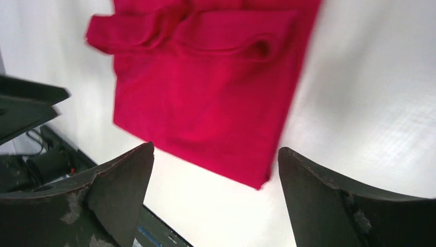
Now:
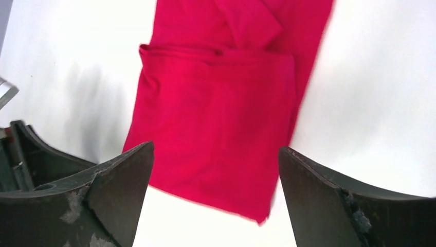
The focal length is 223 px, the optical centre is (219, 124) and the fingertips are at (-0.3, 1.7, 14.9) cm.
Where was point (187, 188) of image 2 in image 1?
[177, 148]
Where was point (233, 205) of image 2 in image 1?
[226, 170]
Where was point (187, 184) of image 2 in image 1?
[177, 143]
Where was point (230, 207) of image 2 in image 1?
[223, 172]
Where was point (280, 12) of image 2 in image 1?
out of view
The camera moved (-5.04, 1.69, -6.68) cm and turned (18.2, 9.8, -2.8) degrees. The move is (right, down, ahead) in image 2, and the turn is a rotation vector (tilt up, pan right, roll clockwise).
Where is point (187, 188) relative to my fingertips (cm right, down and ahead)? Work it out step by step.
Same point in image 1: (177, 148)
Lens distortion: small
Without the rotation = (177, 148) rotated by (-18.2, -9.8, 2.8) degrees = (126, 225)
Disparity in x = 126 - 187 = -61 px
Pixels from centre = 126 - 219 = -93 px
Depth = (focal length × move right - pixels from centre × move ahead) / disparity = (223 × (-5.04) - (-93) × (-6.68)) / (-61) = (-1123.92 - 621.24) / (-61) = -1745.16 / (-61) = 28.6 cm
Right of the camera = (x - centre x) × depth / focal length = (187 - 219) × 28.6 / 223 = -4.1 cm
Down from the camera = (y - centre y) × depth / focal length = (188 - 124) × 28.6 / 223 = 8.2 cm
From the fingertips = (right, down, depth) - fingertips = (-4.1, 8.2, 28.6) - (-0.3, 1.7, 14.9) = (-3.8, 6.5, 13.7) cm
Between the fingers? no
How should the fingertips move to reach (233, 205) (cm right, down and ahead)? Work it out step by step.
Same point in image 1: (226, 170)
Lens distortion: small
Without the rotation = (226, 170) rotated by (-18.2, -9.8, 2.8) degrees = (181, 253)
Disparity in x = 181 - 233 = -52 px
Pixels from centre = 181 - 219 = -38 px
Depth = (focal length × move right - pixels from centre × move ahead) / disparity = (223 × (-5.04) - (-38) × (-6.68)) / (-52) = (-1123.92 - 253.84) / (-52) = -1377.76 / (-52) = 26.5 cm
Right of the camera = (x - centre x) × depth / focal length = (233 - 219) × 26.5 / 223 = 1.7 cm
Down from the camera = (y - centre y) × depth / focal length = (205 - 124) × 26.5 / 223 = 9.6 cm
From the fingertips = (right, down, depth) - fingertips = (1.7, 9.6, 26.5) - (-0.3, 1.7, 14.9) = (2.0, 7.9, 11.6) cm
Between the fingers? no
